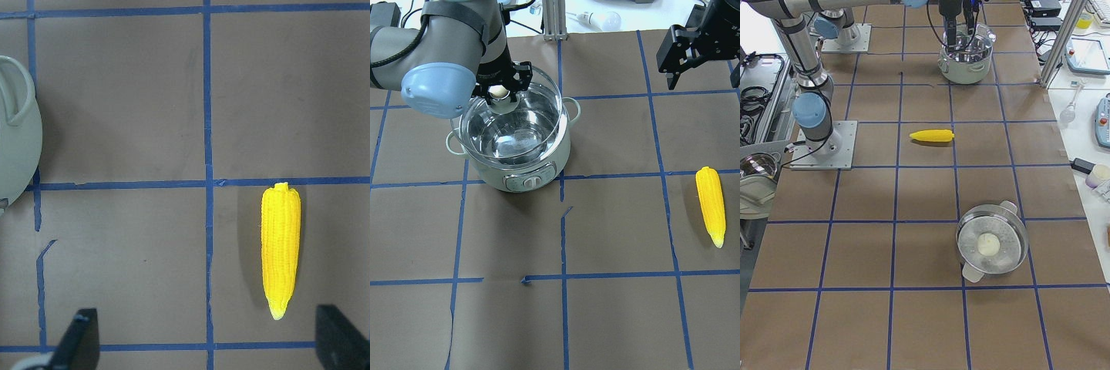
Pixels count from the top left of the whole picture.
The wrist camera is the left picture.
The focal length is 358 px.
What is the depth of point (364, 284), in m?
0.510
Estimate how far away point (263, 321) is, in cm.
51.5
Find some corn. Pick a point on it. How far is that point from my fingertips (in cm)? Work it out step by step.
Where the fingertips would meet: pixel (204, 314), depth: about 16.0 cm
Corn: pixel (279, 247), depth: about 46.4 cm
Forward = object depth - fingertip depth = 46.4 - 16.0 = 30.4 cm
Right of the fingertips: about 12.1 cm
Down from the fingertips: about 2.2 cm
Total distance = sqrt(forward^2 + right^2 + down^2) = sqrt(30.4^2 + 12.1^2 + 2.2^2) = 32.8 cm
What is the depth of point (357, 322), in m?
0.514
